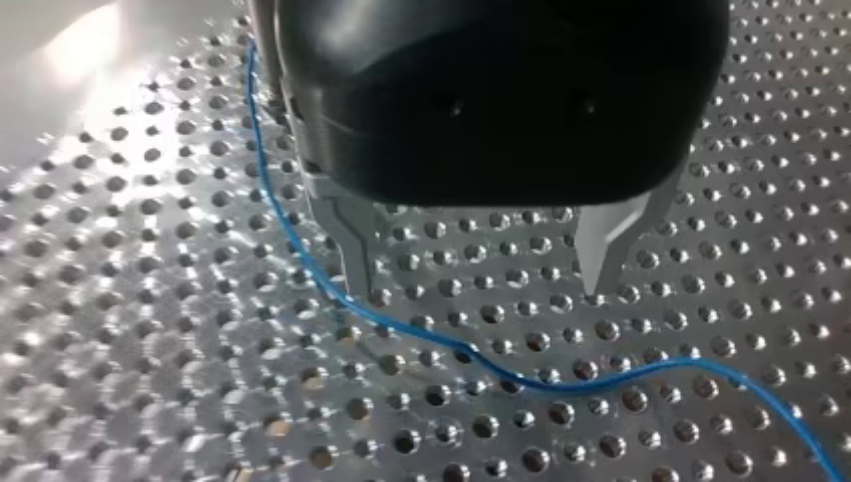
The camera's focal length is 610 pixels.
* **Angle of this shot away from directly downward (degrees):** 33 deg
